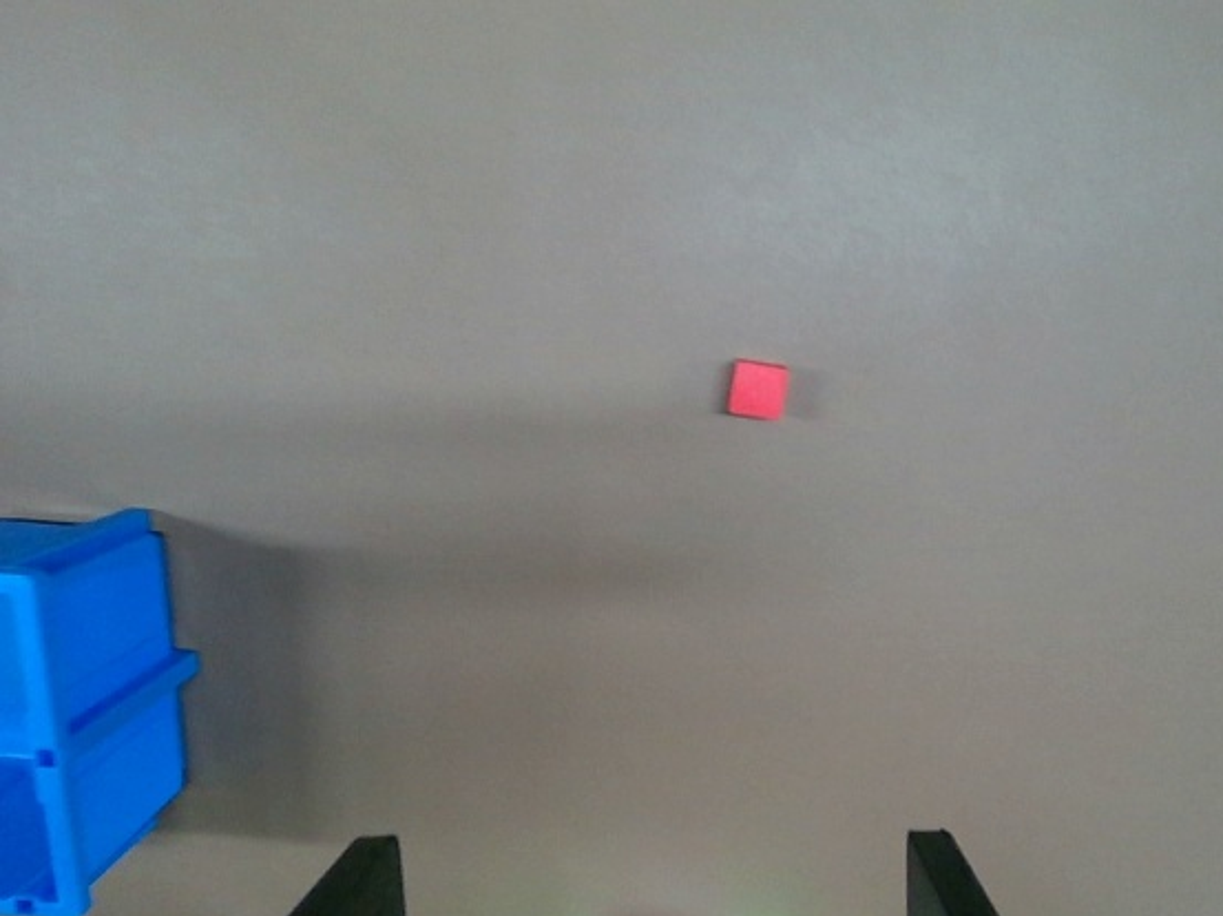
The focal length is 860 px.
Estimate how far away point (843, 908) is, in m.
0.732
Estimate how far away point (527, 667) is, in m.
0.680
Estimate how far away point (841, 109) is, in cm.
55.6
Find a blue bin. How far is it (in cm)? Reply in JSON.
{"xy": [85, 709], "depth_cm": 57.4}
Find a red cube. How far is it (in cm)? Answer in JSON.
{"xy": [757, 390], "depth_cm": 60.0}
